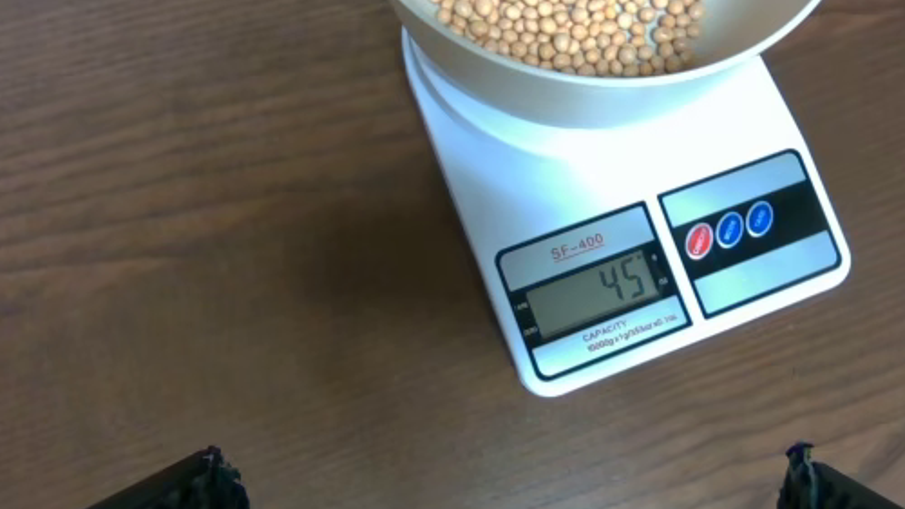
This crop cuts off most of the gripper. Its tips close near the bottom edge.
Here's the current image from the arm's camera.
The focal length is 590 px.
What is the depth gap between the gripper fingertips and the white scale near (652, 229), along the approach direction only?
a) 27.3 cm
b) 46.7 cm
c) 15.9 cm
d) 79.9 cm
c)
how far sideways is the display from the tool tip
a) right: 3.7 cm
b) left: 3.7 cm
a)
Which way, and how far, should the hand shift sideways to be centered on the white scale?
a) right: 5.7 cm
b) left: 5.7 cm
a)
